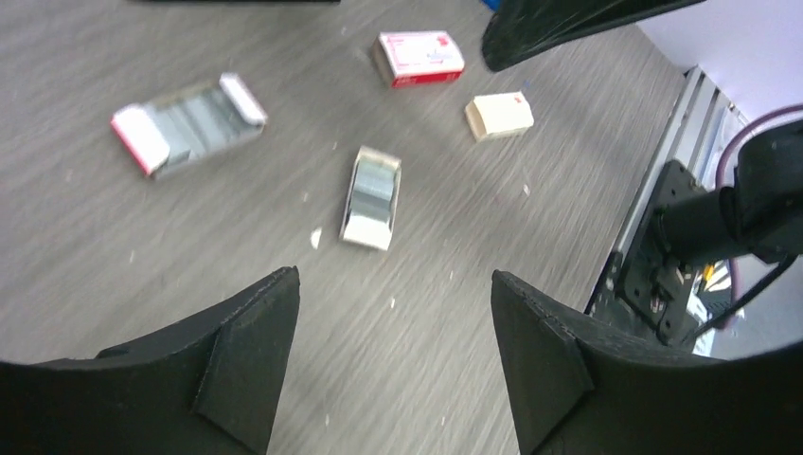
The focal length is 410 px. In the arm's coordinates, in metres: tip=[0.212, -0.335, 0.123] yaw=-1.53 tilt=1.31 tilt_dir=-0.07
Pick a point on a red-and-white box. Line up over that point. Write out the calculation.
Red-and-white box: at (417, 56)
Spot straight below the gripper: (325, 328)
Error right in the picture: about 0.050 m
Error up in the picture: about 0.207 m
Picture right, in the arm's axes = (cos(yaw), sin(yaw)) = (cos(-1.53), sin(-1.53)) = (0.041, -0.999)
Picture up, in the arm's axes = (-sin(yaw), cos(yaw)) = (0.999, 0.041)
Move = error right * picture right + error up * picture up = 0.050 * (0.041, -0.999) + 0.207 * (0.999, 0.041) = (0.209, -0.041) m
New position = tip + move = (0.212, -0.335) + (0.209, -0.041) = (0.421, -0.376) m
Length of the move = sqrt(0.209^2 + (-0.041)^2) = 0.213 m
Lined up to begin with (within 0.02 m)? 0.213 >= 0.02, so no
